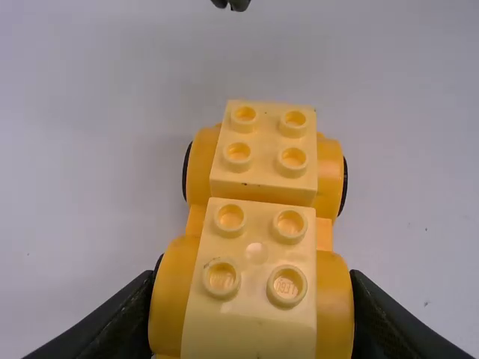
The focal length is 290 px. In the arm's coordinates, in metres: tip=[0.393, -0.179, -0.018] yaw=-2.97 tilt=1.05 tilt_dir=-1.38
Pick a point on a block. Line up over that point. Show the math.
Block: at (251, 304)
Where the gripper would land: (247, 288)
Error right in the picture: about 0.002 m
Error up in the picture: about -0.010 m
Picture right, in the arm's axes = (cos(yaw), sin(yaw)) = (cos(-2.97), sin(-2.97)) = (-0.985, -0.171)
Picture up, in the arm's axes = (-sin(yaw), cos(yaw)) = (0.171, -0.985)
Move = error right * picture right + error up * picture up = 0.002 * (-0.985, -0.171) + (-0.010) * (0.171, -0.985) = (-0.004, 0.010) m
New position = tip + move = (0.393, -0.179) + (-0.004, 0.010) = (0.389, -0.169) m
Distance to move = sqrt((-0.004)^2 + 0.010^2) = 0.011 m
Already lined up (within 0.02 m)? 0.011 < 0.02, so yes
